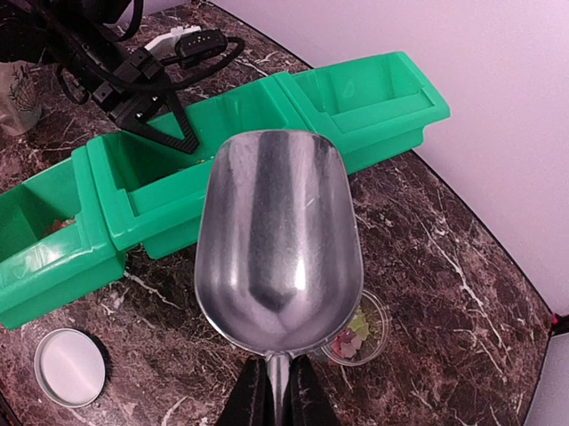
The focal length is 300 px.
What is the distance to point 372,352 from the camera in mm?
336

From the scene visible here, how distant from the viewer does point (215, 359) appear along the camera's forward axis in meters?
0.293

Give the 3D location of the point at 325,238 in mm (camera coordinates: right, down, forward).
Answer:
(16, 8, 97)

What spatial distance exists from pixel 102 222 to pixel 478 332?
512 mm

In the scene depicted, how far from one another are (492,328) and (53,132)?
75.8 centimetres

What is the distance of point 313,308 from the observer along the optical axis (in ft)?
0.292

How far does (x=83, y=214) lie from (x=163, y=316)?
199 millimetres

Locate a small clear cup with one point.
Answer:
[361,331]

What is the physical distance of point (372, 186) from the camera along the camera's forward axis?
454mm

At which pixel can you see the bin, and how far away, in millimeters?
(182, 199), 146 millimeters

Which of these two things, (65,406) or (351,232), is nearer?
(351,232)

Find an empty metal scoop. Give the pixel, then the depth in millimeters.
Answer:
(277, 240), 97 millimeters

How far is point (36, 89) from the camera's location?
0.385 m

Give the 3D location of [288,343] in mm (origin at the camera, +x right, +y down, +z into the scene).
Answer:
(4, 38, 84)

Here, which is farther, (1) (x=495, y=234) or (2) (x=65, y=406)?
(1) (x=495, y=234)

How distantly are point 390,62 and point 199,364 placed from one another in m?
0.344

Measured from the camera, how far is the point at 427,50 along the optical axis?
16.18 inches

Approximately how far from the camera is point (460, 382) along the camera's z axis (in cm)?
34.0

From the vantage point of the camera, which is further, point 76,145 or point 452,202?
point 452,202

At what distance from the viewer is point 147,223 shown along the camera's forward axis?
0.138 m
